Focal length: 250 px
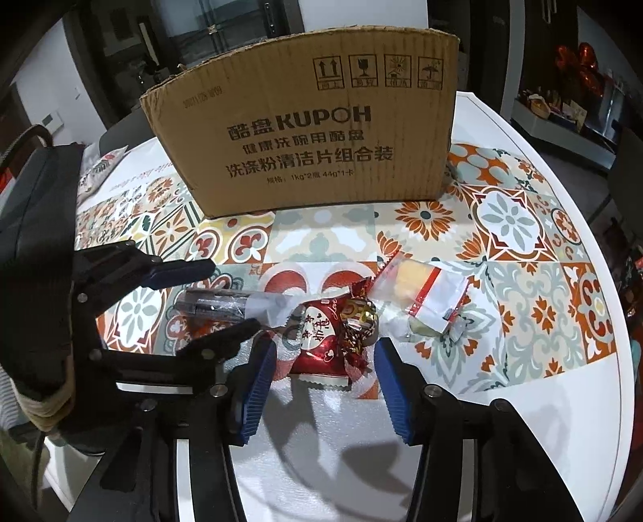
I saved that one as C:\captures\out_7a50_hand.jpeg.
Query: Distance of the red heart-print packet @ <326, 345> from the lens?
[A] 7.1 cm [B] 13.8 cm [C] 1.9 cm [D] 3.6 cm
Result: B
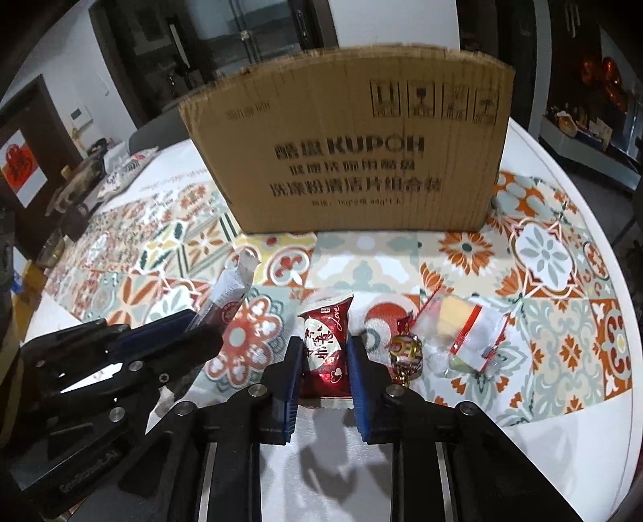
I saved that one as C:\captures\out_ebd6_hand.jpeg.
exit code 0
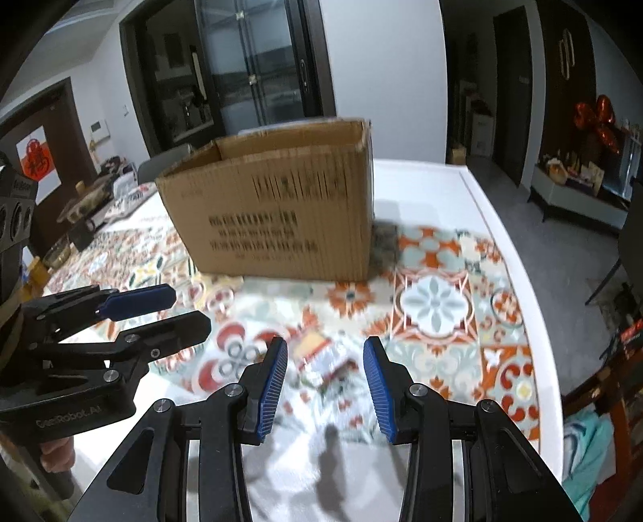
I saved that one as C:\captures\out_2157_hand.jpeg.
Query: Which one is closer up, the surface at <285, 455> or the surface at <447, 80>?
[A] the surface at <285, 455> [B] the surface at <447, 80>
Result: A
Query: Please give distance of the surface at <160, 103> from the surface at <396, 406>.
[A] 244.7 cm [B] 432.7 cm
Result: A
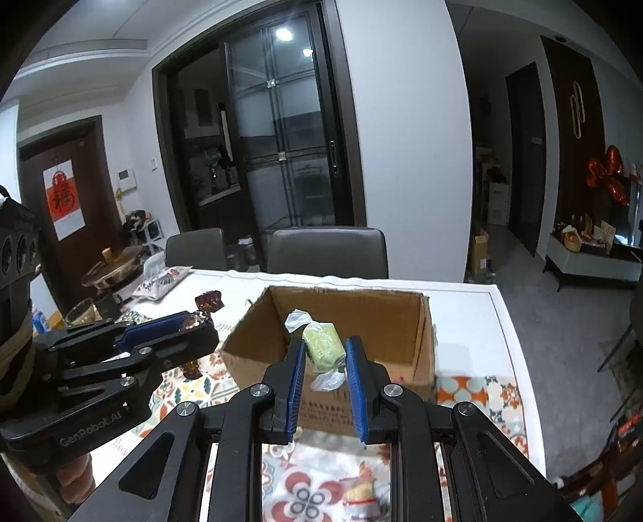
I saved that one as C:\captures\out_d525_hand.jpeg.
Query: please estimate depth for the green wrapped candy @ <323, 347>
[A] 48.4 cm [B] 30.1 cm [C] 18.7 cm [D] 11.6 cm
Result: D
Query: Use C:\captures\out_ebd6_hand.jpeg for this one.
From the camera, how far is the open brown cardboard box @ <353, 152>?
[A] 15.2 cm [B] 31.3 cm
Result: A
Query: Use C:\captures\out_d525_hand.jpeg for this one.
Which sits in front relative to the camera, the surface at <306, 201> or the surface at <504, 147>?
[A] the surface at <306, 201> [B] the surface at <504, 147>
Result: A
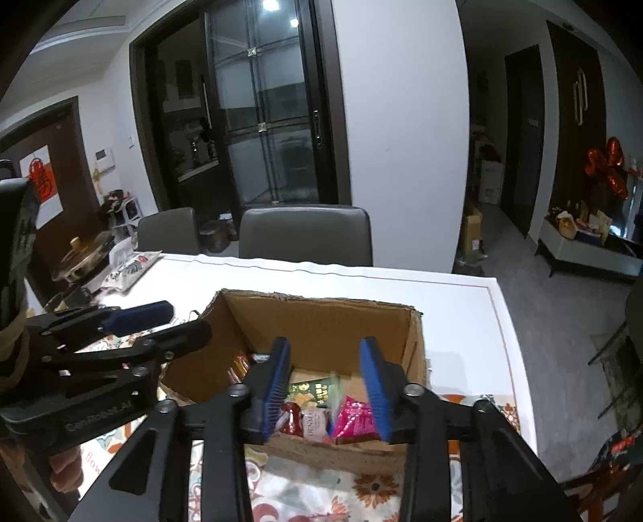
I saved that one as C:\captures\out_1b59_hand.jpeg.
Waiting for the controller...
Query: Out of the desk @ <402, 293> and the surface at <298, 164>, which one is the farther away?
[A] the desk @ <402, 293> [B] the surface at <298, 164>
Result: B
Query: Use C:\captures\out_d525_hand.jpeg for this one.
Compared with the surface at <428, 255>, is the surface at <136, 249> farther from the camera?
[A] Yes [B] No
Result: B
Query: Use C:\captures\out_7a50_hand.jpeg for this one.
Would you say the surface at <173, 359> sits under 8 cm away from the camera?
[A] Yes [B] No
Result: B
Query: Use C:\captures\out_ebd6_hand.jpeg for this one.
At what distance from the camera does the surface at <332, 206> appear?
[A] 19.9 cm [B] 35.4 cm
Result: A
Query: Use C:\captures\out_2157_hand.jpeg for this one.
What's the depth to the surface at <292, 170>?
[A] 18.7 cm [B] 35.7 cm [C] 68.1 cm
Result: A
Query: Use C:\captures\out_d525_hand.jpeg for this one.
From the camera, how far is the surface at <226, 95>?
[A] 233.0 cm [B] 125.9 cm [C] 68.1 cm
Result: B
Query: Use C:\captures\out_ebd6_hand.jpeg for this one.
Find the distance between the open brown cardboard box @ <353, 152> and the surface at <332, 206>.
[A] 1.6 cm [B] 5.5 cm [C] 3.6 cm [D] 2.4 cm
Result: B
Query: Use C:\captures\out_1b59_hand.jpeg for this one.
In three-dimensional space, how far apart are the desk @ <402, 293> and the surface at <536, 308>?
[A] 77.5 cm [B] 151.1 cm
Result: B
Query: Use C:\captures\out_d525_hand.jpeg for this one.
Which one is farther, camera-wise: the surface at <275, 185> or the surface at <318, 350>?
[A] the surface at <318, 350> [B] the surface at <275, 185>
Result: B
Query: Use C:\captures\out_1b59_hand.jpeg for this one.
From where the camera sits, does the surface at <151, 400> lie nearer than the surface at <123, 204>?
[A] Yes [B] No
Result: A
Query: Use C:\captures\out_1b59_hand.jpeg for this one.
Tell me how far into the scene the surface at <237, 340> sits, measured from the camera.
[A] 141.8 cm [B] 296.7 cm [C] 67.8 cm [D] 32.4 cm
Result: D
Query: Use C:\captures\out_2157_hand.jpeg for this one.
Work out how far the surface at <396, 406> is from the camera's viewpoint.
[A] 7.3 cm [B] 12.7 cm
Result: A
